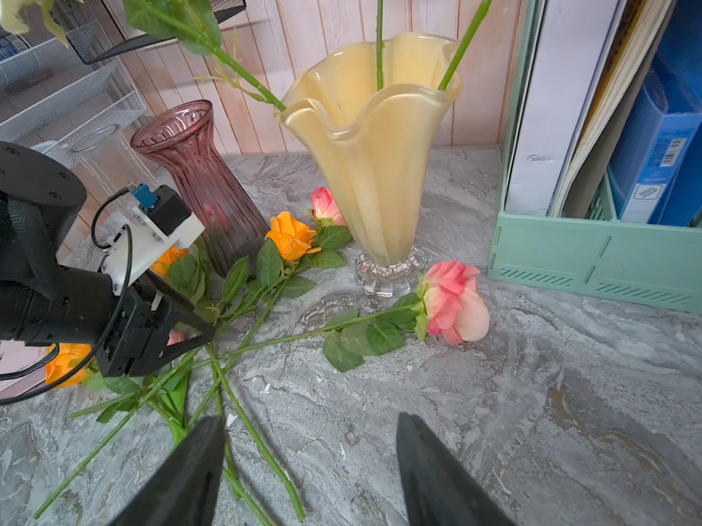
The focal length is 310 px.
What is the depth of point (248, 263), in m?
0.414
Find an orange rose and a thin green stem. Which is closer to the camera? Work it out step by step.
Orange rose: pixel (291, 235), depth ~ 40.6 cm
Thin green stem: pixel (380, 47), depth ~ 28.2 cm
Comparison: 28.2 < 40.6
Closer to the camera: thin green stem
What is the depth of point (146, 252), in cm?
26.2
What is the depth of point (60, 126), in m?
0.659
